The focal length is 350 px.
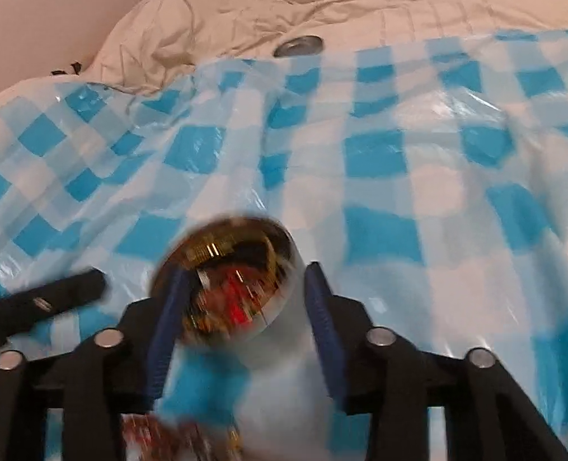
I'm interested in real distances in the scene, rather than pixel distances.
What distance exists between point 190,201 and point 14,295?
0.204m

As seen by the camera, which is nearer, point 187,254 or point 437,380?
point 437,380

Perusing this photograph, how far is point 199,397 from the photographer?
194 mm

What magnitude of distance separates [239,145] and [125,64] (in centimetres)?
47.4

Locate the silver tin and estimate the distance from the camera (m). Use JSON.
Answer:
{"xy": [277, 317], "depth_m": 0.174}

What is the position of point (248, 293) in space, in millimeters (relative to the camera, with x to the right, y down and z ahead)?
(-23, 42, 223)

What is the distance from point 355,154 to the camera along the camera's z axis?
0.302 metres

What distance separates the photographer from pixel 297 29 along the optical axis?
25.13 inches

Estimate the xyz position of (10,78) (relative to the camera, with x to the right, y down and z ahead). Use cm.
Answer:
(-64.6, -34.7, 56.7)

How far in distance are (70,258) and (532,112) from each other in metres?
0.471

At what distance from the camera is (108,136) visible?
18.63 inches

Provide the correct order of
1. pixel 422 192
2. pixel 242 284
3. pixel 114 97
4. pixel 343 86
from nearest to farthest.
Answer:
pixel 242 284 → pixel 422 192 → pixel 343 86 → pixel 114 97

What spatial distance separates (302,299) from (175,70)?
2.182 ft

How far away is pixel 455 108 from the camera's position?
28.9 cm

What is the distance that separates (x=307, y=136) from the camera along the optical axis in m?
0.342

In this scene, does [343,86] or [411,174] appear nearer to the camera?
[411,174]

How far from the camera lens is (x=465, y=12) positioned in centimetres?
46.0

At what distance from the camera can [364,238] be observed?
21.9 centimetres
